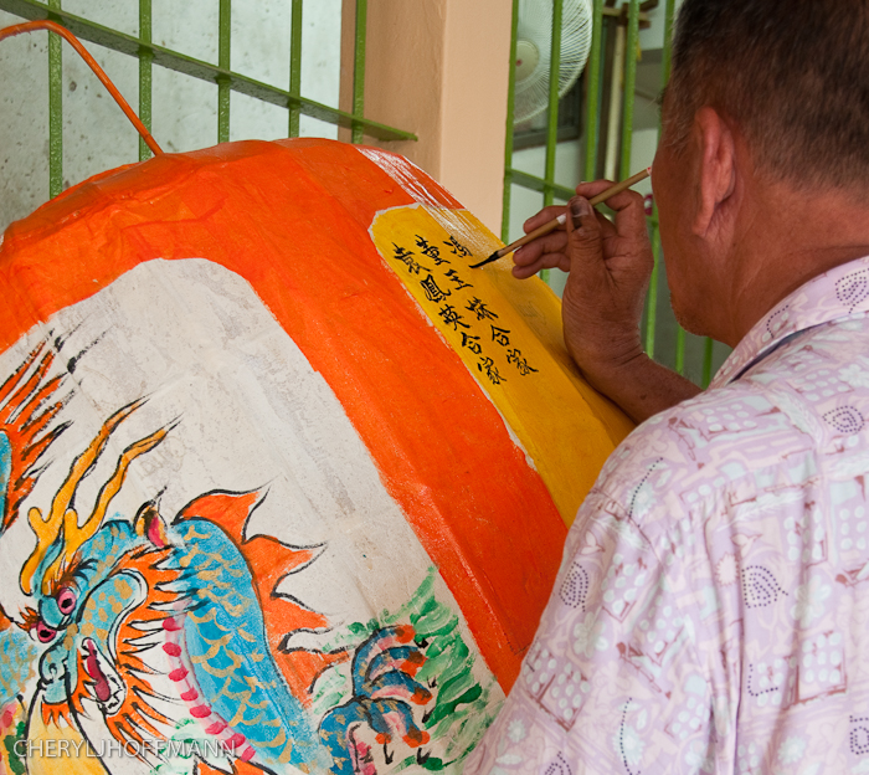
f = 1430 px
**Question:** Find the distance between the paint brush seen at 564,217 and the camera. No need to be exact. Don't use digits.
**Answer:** One hundred twenty-six centimetres

